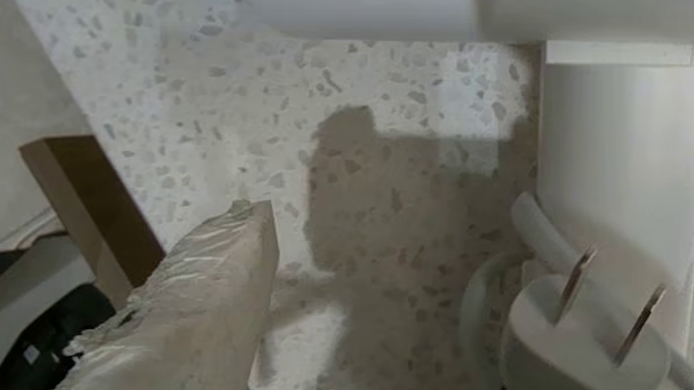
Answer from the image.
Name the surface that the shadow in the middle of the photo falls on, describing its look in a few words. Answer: a pale speckled surface
Is the plug near (579, 363) located more distant from the camera compared to pixel (609, 54)? Return a boolean. Answer: false
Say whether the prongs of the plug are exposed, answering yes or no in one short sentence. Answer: Yes, the plug's metal prongs are exposed.
Work out whether pixel (92, 291) or pixel (430, 260) is the more distant one. Answer: I think pixel (92, 291).
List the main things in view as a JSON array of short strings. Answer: ["white two-prong plug", "white cable", "speckled surface", "crinkled pale wrapped object", "brown block-like object", "dark object"]
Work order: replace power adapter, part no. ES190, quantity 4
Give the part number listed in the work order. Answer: ES190
